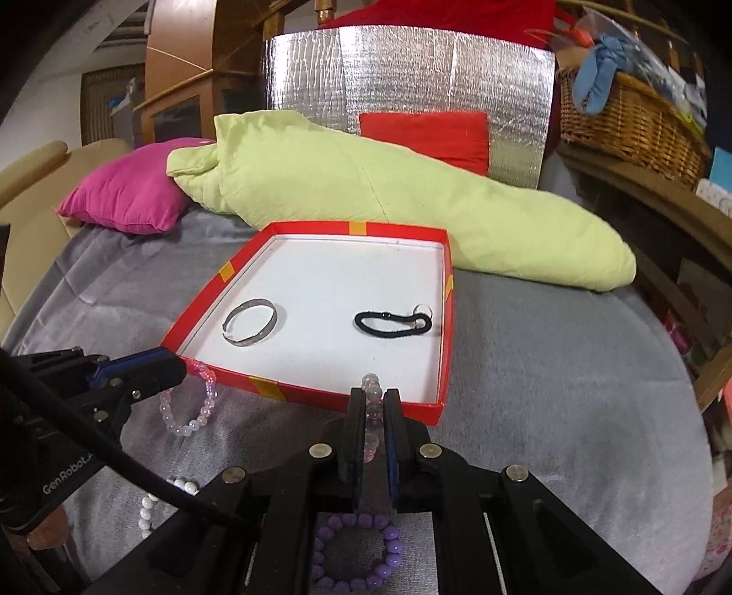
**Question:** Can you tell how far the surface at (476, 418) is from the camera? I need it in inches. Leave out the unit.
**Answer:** 7.9

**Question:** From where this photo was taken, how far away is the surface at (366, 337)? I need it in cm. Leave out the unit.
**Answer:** 25.3

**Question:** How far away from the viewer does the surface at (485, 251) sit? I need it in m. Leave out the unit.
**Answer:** 0.347

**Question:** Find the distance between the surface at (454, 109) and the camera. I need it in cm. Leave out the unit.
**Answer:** 68.1

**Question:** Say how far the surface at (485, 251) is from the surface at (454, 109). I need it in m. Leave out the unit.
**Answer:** 0.685

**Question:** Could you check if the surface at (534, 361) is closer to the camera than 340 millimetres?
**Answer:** yes

